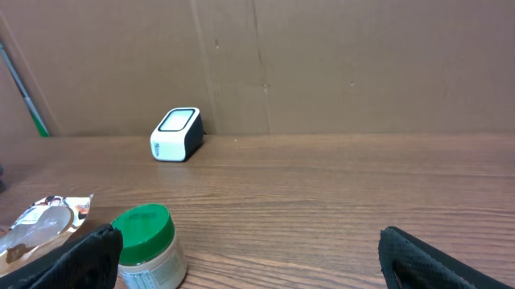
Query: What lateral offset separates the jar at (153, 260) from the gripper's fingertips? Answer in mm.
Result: For the jar at (153, 260): 102 millimetres left.
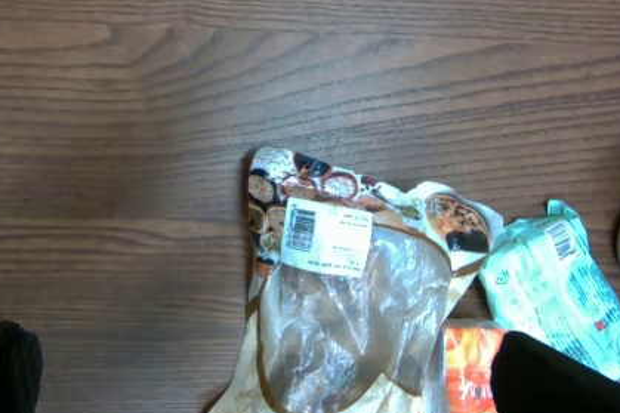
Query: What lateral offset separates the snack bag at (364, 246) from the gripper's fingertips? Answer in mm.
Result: For the snack bag at (364, 246): 58 millimetres right.
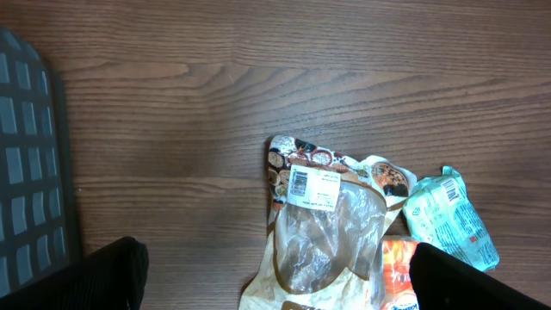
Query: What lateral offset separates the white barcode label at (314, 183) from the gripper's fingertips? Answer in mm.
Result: For the white barcode label at (314, 183): 37 millimetres right.
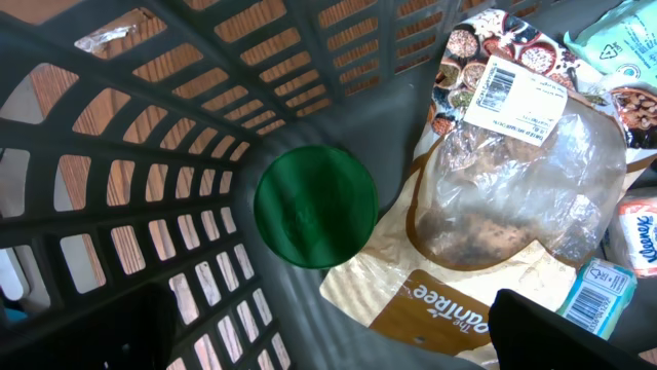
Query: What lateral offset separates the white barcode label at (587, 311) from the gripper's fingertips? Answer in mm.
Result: For the white barcode label at (587, 311): 148 millimetres right.
